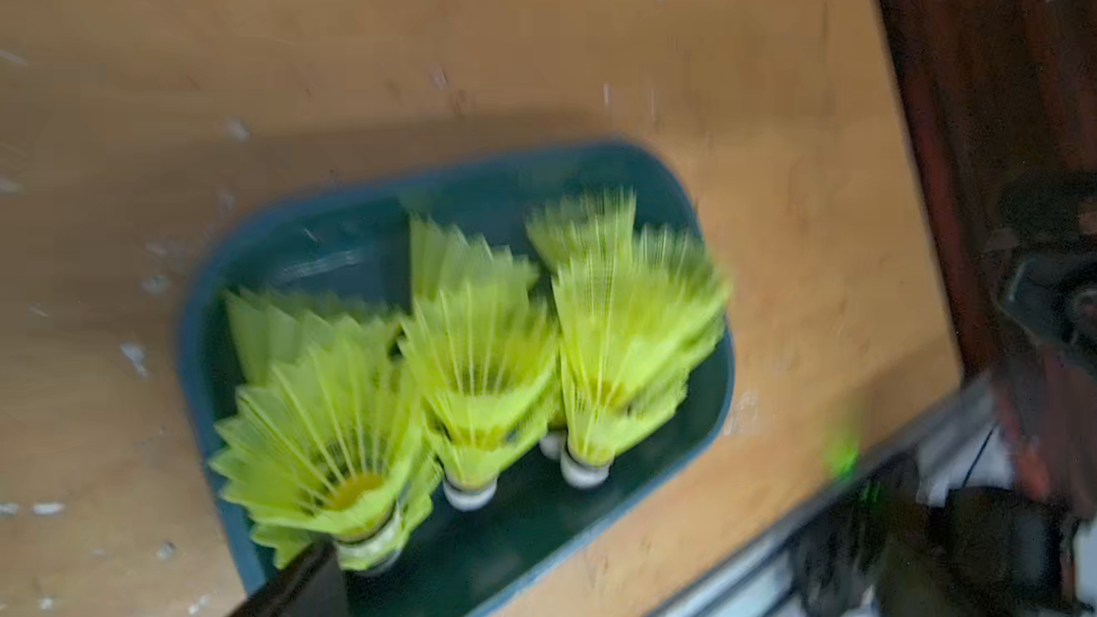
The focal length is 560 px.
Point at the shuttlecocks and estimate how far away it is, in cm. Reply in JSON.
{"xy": [478, 350], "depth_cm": 25.3}
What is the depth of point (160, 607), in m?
0.22
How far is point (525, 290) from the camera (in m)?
0.27
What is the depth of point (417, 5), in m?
0.32
